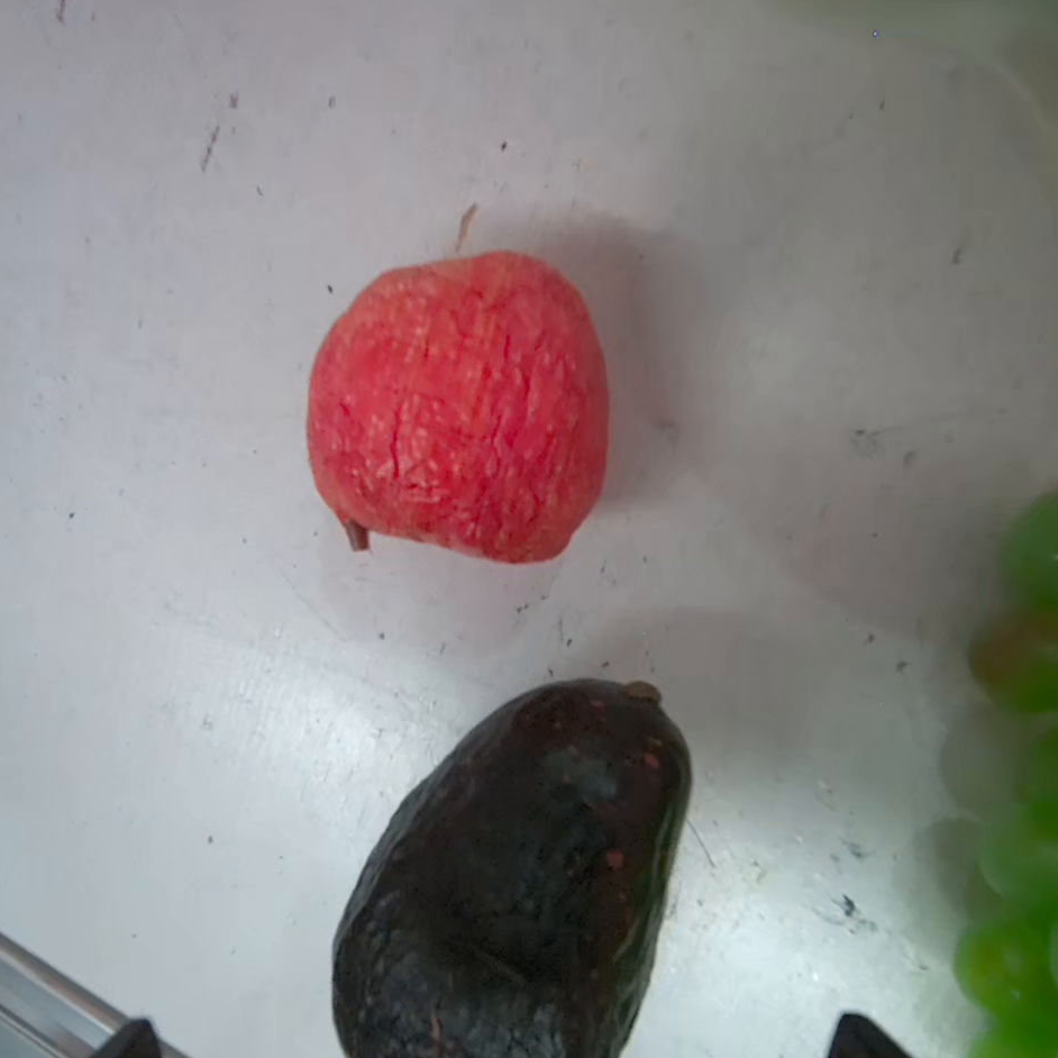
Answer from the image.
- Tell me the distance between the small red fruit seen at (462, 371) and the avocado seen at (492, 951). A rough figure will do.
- 3 inches
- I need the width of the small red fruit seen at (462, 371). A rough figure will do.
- 2 inches
